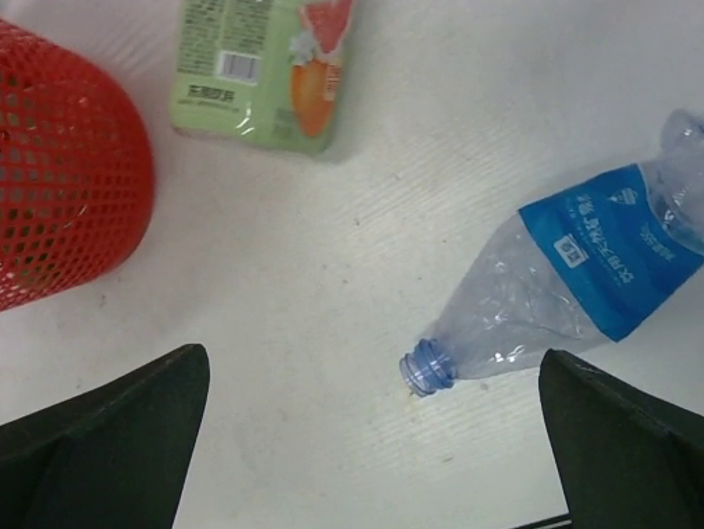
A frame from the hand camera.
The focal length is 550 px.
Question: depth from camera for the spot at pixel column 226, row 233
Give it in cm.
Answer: Around 39.5 centimetres.

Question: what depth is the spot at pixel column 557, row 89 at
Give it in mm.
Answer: Around 303 millimetres.

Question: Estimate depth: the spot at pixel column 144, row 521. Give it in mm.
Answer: Around 110 millimetres.

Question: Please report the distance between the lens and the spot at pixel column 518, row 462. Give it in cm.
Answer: Around 33.3 centimetres.

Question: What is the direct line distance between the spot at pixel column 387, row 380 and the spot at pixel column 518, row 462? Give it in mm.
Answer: Around 98 millimetres.

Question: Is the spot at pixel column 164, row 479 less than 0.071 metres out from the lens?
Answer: Nope.

